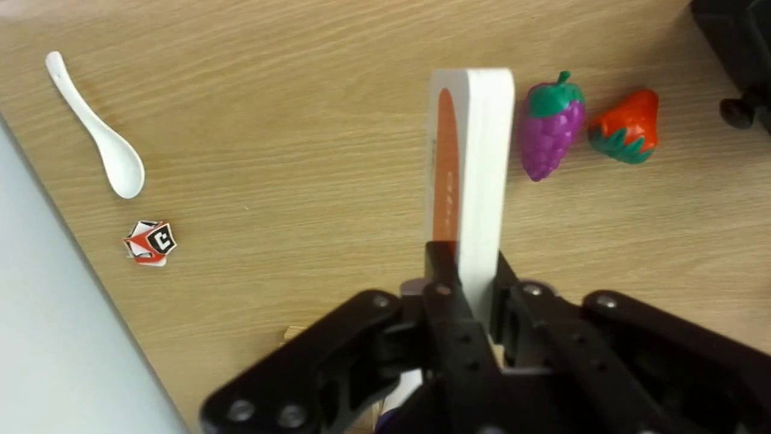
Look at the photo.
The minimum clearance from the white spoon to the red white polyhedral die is 3 cm.
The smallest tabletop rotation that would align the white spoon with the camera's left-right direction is 77°.
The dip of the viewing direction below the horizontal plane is 60°.
